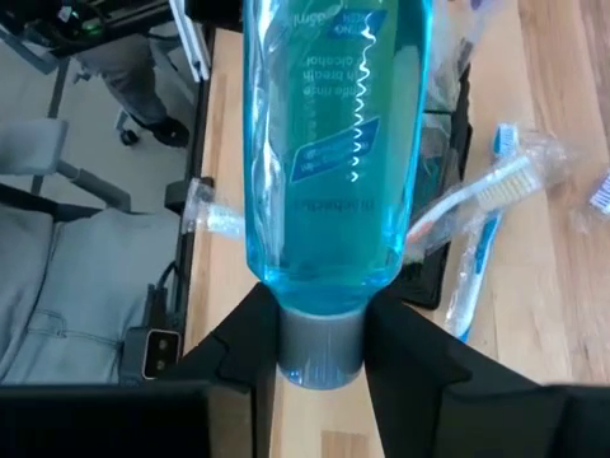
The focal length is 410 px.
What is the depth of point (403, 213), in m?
0.08
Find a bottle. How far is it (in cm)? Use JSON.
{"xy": [334, 62], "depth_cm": 7.3}
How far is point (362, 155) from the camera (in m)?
0.08
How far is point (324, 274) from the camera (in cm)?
8.3
